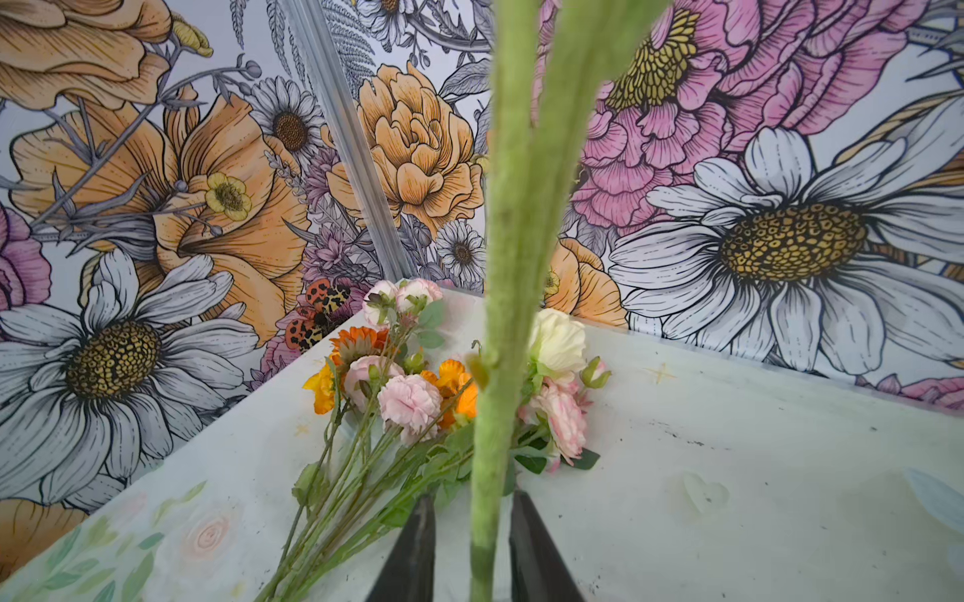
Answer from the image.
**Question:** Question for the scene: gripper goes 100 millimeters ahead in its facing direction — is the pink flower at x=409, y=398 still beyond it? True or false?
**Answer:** true

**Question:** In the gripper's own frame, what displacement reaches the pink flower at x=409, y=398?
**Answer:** Go 65 millimeters to the left, 150 millimeters down and 230 millimeters forward.

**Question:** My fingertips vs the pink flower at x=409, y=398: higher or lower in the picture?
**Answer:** In the picture, the fingertips appear lower than the pink flower at x=409, y=398.

